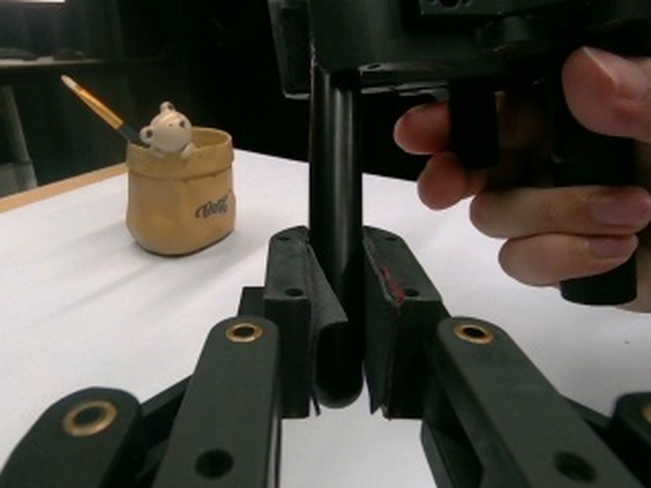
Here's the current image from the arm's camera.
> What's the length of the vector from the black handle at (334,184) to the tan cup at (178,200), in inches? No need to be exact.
9 inches
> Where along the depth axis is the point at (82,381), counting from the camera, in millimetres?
205 millimetres
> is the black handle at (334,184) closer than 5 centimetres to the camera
no
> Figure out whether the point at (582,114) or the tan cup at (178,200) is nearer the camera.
the point at (582,114)
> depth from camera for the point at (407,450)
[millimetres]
187 millimetres
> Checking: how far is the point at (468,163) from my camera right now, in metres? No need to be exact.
0.16 metres
